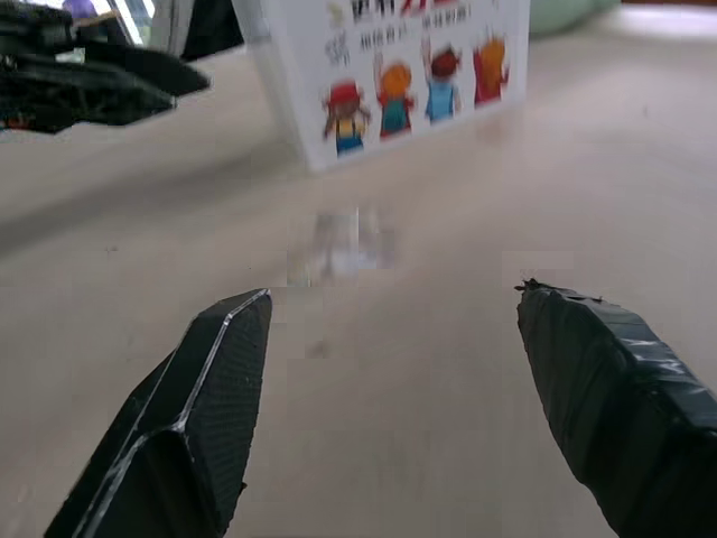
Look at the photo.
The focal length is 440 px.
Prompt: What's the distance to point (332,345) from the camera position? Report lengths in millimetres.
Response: 187

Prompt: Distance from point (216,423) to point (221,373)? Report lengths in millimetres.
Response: 8

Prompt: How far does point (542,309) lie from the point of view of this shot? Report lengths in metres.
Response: 0.091

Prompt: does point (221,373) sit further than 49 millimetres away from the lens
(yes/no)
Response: Yes.

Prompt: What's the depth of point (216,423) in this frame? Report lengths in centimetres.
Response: 6.8

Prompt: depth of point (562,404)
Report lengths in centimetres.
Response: 8.0

